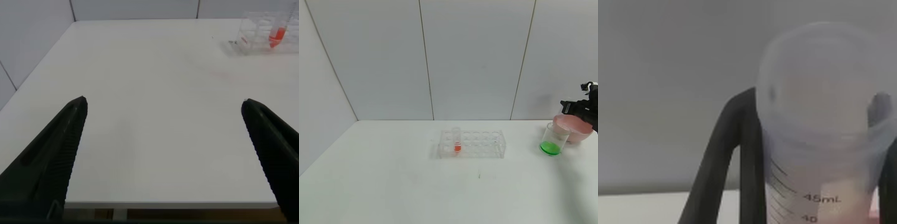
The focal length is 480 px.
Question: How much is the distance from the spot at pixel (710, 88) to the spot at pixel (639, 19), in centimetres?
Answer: 4.5 cm

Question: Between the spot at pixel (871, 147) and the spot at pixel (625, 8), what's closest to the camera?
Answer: the spot at pixel (871, 147)

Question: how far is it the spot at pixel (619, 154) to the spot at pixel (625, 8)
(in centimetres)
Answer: 9.9 cm

